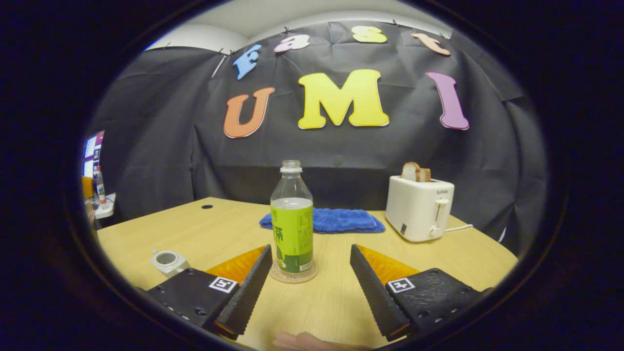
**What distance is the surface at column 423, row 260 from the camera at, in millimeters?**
approx. 223 millimeters

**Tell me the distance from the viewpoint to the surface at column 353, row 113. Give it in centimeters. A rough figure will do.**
approx. 54 centimeters

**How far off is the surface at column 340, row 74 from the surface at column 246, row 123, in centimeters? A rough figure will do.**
approx. 55 centimeters

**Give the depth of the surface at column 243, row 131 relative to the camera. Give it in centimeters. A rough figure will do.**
approx. 74 centimeters

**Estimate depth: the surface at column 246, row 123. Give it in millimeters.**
approx. 735 millimeters

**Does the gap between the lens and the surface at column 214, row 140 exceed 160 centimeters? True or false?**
false

